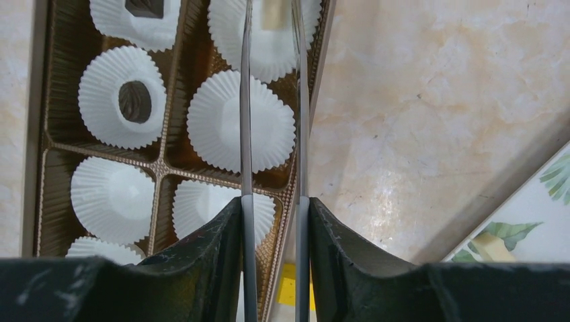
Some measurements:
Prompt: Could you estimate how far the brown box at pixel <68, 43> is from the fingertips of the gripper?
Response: 20.8 centimeters

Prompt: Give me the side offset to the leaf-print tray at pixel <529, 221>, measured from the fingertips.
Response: Right 20.1 centimeters

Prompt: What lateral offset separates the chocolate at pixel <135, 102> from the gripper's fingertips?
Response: Left 12.2 centimeters

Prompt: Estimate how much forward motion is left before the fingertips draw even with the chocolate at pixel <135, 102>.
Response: 11.7 centimeters

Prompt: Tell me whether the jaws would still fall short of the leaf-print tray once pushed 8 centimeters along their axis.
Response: No

